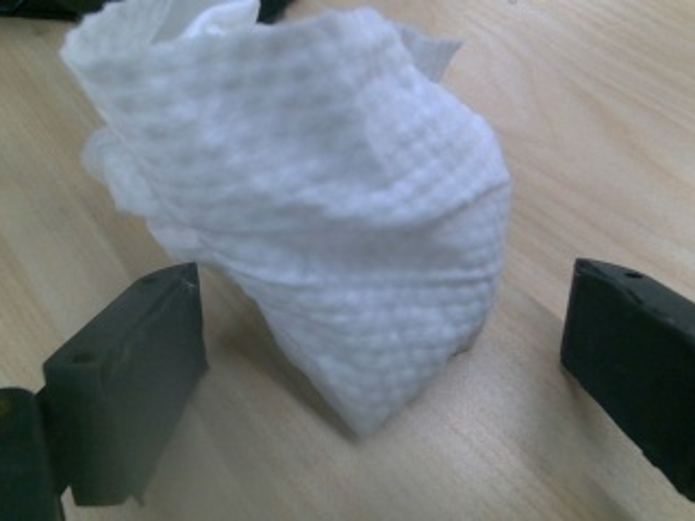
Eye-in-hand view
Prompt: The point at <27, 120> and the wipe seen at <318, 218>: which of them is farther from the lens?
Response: point at <27, 120>

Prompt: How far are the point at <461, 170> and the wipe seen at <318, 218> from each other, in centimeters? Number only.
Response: 2.6

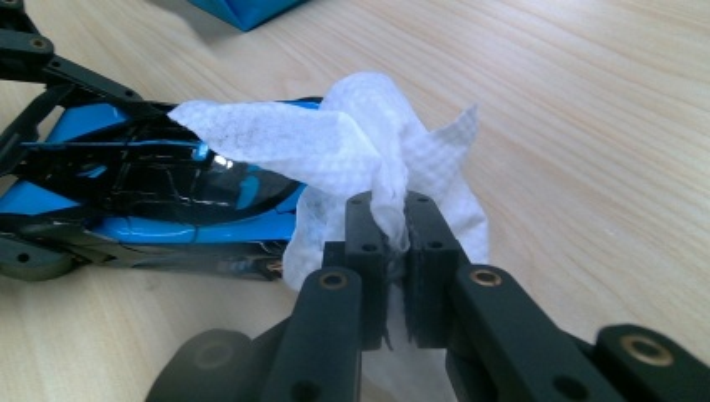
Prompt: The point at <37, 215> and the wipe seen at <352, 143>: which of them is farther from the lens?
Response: point at <37, 215>

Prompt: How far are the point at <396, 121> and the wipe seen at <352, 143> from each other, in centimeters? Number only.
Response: 1.4

